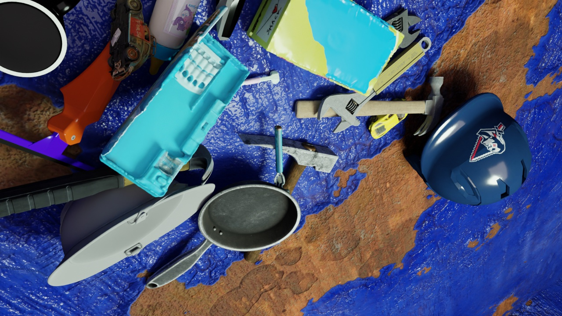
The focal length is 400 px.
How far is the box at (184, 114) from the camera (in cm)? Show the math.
Opposite edges: (225, 8), (108, 167)
True span ≈ 24.9 cm
Span in pixels = √((225 - 108)² + (167 - 8)²) = 197 px
Distance from the camera = focal length × true span / span in pixels = 400 × 24.9 / 197 = 50.6 cm
